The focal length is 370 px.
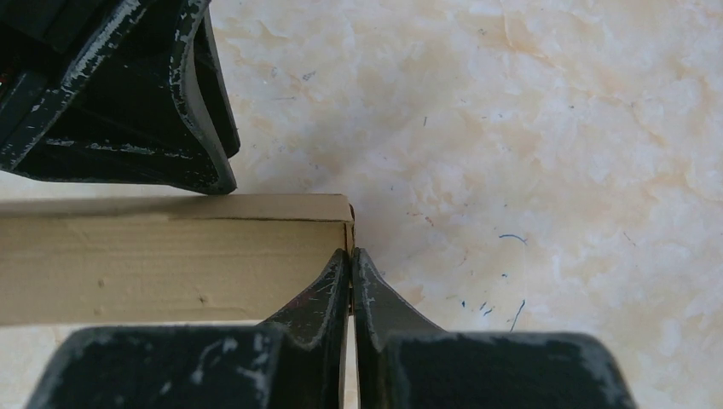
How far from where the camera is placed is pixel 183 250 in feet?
0.482

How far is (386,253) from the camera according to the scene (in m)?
0.258

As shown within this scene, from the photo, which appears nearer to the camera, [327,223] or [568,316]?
[327,223]

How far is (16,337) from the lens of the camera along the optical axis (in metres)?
0.247

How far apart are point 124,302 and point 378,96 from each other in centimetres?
20.1

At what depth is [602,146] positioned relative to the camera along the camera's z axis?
0.883 ft

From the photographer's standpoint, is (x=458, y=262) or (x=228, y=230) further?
(x=458, y=262)

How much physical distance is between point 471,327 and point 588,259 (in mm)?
98

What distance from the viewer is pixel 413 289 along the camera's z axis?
0.841 feet

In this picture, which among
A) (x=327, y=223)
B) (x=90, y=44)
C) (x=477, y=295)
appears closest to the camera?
(x=90, y=44)

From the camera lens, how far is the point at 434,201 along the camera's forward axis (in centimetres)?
26.2

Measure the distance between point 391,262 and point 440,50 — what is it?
0.524 feet

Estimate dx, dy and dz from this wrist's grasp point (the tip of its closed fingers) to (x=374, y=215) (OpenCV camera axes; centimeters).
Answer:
(1.3, -1.5, 11.1)

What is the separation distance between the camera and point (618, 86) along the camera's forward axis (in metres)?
0.274

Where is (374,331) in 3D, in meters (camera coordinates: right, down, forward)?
(0.003, 0.024, 0.072)

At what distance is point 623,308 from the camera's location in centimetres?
25.9

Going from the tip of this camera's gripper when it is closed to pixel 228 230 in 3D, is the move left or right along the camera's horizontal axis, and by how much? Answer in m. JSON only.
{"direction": "left", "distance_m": 0.048}

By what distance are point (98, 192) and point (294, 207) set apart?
18.8cm

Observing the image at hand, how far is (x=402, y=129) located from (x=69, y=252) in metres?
0.204

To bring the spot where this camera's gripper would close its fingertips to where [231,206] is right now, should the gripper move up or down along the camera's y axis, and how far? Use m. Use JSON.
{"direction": "up", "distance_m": 0.021}

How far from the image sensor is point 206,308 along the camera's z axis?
156 mm

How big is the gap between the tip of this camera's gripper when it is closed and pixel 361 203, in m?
0.115

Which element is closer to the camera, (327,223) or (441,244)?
(327,223)

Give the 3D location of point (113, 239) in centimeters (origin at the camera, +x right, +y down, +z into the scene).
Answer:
(-9.7, 1.3, 14.3)

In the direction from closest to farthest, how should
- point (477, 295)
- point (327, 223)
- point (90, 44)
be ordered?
point (90, 44) < point (327, 223) < point (477, 295)

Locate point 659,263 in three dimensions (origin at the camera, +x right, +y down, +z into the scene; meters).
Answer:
(0.214, 0.041, 0.262)

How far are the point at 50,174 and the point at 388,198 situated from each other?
18.7 cm
